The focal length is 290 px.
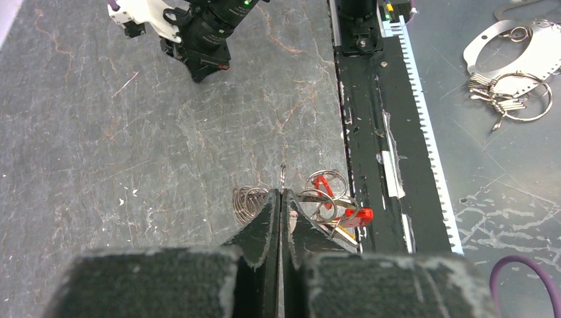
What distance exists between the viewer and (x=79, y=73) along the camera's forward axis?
55.9 cm

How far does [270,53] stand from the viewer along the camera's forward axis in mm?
521

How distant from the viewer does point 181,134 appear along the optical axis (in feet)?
1.559

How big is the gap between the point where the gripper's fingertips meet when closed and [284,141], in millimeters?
303

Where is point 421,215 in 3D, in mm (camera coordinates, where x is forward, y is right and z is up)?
(379, 181, -74)

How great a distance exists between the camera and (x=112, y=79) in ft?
1.777

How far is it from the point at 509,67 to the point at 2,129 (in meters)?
0.882

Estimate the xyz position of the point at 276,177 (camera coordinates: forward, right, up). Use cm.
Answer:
(42.7, -1.3, -2.7)

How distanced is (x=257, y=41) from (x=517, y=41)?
44.0 centimetres

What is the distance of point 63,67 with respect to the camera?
57.0 centimetres

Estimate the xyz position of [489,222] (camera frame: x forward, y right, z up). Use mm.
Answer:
(366, 265, -81)

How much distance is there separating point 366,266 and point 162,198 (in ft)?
1.476

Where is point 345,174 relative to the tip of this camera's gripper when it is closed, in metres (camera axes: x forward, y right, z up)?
(0.267, 0.090, -0.003)

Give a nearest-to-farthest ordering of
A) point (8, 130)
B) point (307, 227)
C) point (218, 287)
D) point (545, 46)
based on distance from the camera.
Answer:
1. point (218, 287)
2. point (307, 227)
3. point (545, 46)
4. point (8, 130)

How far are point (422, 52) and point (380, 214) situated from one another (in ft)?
0.959

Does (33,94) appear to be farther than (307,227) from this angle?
Yes

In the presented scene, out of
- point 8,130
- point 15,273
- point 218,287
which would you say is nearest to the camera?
point 218,287

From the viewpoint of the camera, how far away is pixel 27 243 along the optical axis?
43.1 centimetres

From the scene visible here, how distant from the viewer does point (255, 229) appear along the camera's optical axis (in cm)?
9.5

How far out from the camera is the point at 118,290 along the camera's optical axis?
0.102 ft

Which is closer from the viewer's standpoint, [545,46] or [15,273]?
[15,273]

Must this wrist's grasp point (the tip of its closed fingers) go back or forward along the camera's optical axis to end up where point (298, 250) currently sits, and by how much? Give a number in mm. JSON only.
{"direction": "back", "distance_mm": 74}

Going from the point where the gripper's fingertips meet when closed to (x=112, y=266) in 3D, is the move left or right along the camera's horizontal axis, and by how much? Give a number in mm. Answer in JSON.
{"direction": "left", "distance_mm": 18}

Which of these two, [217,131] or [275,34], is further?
[275,34]

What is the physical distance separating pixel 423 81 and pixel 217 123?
0.343 metres

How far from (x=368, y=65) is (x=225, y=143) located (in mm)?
273

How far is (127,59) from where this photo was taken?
55.7cm
